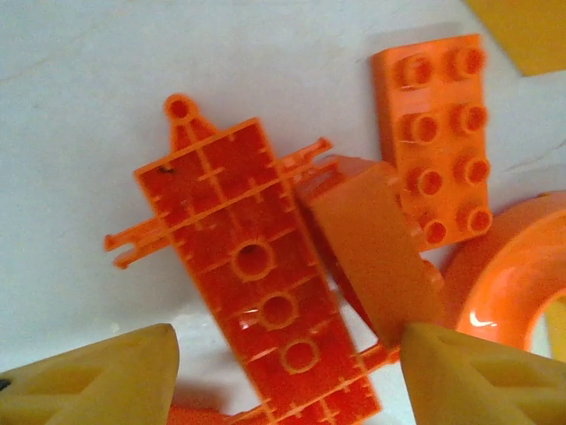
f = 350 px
| depth at the flat orange plastic brick at <256, 266> | 4 inches. |
| depth at the surface at <367, 314> | 3 inches. |
| depth at the surface at <477, 73> | 4 inches. |
| depth at the surface at <527, 19> | 4 inches. |
